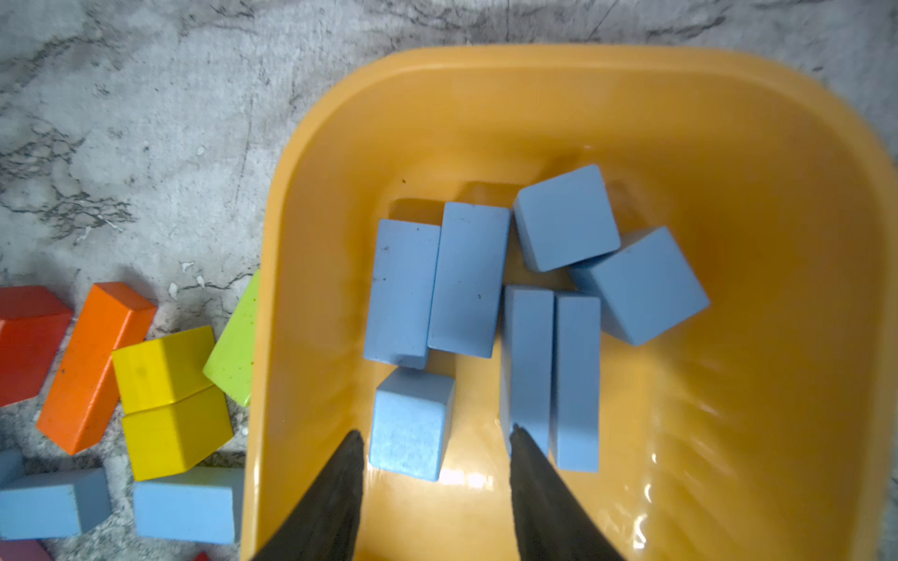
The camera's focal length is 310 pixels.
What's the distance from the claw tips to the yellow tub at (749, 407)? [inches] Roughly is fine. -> 4in.
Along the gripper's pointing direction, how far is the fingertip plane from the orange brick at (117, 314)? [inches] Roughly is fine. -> 3in.
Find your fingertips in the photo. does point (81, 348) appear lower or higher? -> Higher.
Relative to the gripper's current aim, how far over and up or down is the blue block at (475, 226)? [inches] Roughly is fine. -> 1in to the right, 2in up.
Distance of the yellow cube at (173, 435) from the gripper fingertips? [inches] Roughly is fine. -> 5in.
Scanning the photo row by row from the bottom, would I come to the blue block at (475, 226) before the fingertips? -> No.
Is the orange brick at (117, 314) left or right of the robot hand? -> Left.
